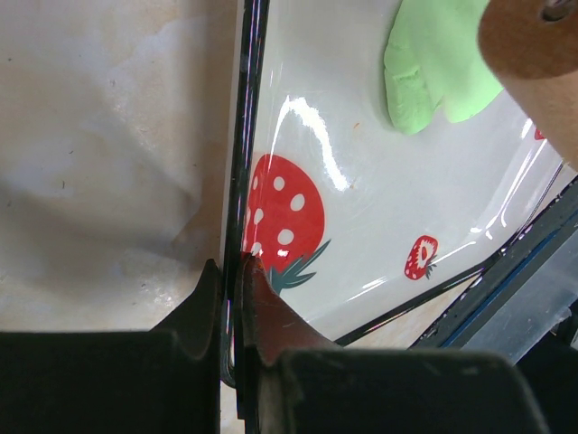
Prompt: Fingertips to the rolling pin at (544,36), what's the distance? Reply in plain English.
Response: I estimate 0.110 meters.

